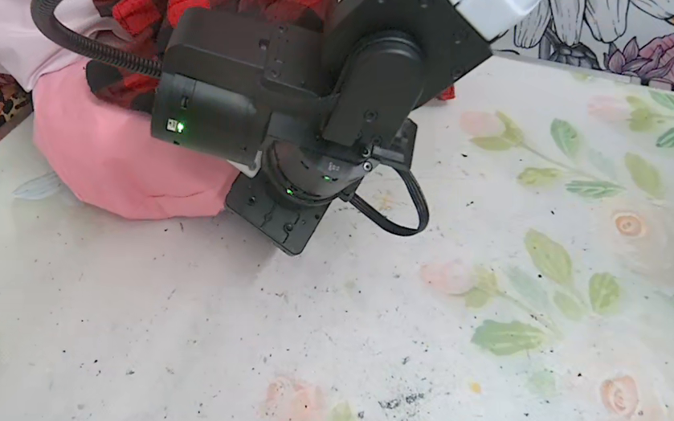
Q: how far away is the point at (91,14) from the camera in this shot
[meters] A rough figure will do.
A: It's 0.42 meters away.
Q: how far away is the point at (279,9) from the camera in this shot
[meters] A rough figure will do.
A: It's 0.44 meters away.
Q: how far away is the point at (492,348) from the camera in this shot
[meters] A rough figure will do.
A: It's 0.42 meters away.
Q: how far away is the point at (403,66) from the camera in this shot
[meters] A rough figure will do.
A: It's 0.23 meters away.
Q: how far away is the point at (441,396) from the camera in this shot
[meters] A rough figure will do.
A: It's 0.39 meters away.
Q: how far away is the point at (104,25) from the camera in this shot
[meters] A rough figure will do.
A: It's 0.45 meters away.
